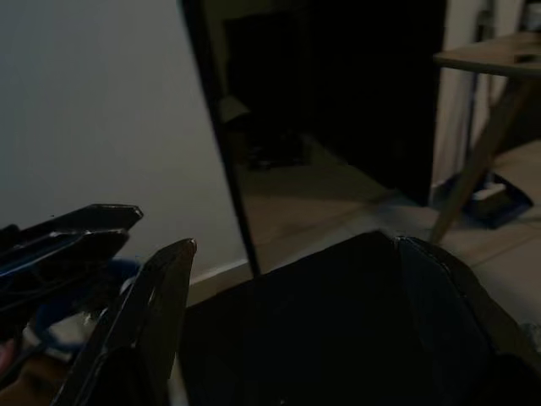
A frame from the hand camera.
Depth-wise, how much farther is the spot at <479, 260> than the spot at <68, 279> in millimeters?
929 mm
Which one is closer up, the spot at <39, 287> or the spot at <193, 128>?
the spot at <39, 287>
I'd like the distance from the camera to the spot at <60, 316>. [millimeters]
860 mm
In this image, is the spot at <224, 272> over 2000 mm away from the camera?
no
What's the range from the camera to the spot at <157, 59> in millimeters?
815 mm
